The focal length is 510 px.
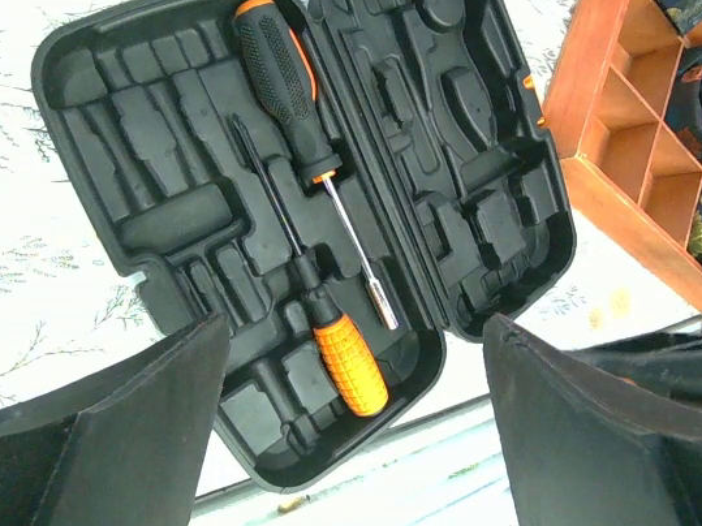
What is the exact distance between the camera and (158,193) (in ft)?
0.794

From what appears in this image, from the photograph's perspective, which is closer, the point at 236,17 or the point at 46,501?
the point at 46,501

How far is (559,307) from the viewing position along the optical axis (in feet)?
1.396

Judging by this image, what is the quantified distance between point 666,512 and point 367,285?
0.246 m

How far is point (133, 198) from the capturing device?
0.237 metres

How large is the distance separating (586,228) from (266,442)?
0.334m

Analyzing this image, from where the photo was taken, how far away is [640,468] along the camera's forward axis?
0.065 m

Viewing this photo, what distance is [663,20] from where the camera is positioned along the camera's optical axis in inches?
16.44

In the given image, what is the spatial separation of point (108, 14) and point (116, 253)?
0.338 feet

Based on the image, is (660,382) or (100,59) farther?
(100,59)

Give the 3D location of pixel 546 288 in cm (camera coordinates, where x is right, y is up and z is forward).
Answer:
(14.3, -1.9, 36.4)

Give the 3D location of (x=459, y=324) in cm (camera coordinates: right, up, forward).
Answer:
(7.6, -4.4, 35.6)

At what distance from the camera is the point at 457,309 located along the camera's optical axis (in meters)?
0.361

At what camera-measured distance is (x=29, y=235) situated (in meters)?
0.235

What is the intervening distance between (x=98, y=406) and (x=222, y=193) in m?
0.197

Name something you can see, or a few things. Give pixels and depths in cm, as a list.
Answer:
- orange-handled screwdriver [344, 363]: 28.5 cm
- black-handled driver [279, 74]: 25.9 cm

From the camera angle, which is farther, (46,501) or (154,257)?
(154,257)

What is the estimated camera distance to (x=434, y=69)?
0.340 metres
